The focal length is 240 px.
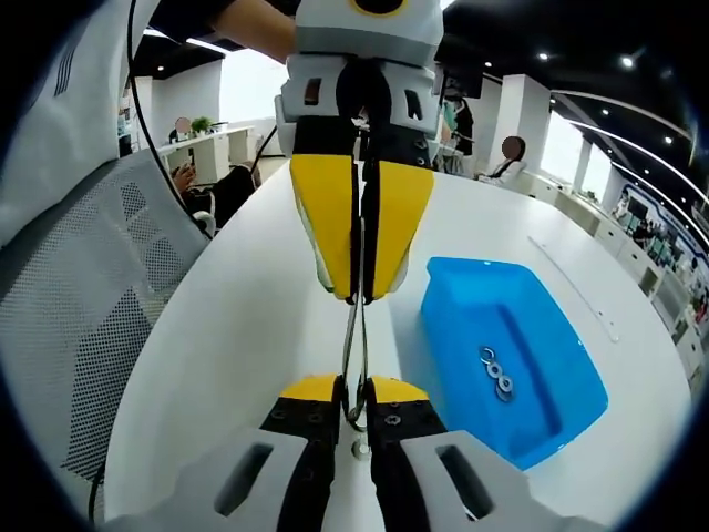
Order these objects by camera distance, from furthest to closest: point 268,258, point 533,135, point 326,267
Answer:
point 533,135 → point 268,258 → point 326,267

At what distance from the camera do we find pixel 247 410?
0.394 ft

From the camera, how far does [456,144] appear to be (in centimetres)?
201.3

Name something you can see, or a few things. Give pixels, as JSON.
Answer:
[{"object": "tweezers", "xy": [355, 345]}]

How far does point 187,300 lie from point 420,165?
22.8 cm

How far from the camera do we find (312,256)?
0.867ft

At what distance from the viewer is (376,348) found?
0.174 meters

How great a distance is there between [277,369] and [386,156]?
149mm

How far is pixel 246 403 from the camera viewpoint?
0.124 meters

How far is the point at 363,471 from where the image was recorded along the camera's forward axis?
3.89 inches

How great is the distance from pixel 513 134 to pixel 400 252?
4446 millimetres

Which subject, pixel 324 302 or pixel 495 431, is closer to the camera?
pixel 495 431

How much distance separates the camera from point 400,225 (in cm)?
7.3

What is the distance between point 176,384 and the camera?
11.9 cm

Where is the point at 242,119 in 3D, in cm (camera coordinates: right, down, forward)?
(-220.8, -290.5, 339.3)

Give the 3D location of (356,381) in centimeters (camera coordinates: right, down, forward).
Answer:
(-0.1, 7.7, 15.0)

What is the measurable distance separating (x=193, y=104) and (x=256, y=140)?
177.0 centimetres

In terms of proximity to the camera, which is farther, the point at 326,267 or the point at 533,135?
the point at 533,135
